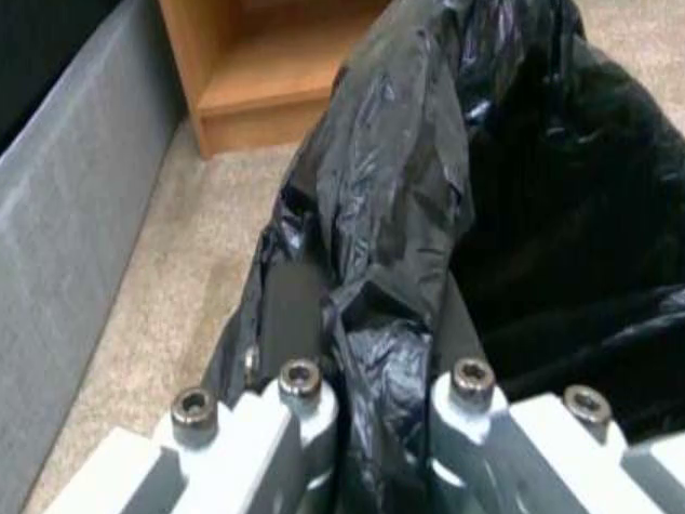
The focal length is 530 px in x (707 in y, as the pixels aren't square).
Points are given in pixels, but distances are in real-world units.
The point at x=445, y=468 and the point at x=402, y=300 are 23 millimeters apart.
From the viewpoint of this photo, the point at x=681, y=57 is 771 millimeters away.
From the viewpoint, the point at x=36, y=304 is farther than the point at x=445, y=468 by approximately 415 millimeters.
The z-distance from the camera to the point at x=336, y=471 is 93 millimeters.
